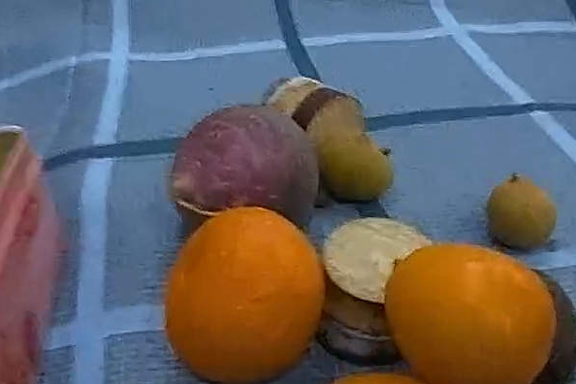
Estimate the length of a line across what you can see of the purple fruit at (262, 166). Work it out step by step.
Real size ~ 4.7 cm
Opposite edges: (171, 168), (319, 166)
Size in the image = sqrt((319 - 171)**2 + (168 - 166)**2) = 148 px
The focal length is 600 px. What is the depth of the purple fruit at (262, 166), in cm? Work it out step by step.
Depth = focal length * real size / size in the image = 600 * 4.7 / 148 = 19.1 cm
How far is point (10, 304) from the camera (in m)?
0.148
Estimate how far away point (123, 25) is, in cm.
34.1
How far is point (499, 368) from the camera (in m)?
0.126
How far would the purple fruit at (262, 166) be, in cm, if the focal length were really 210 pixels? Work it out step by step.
Depth = focal length * real size / size in the image = 210 * 4.7 / 148 = 6.7 cm
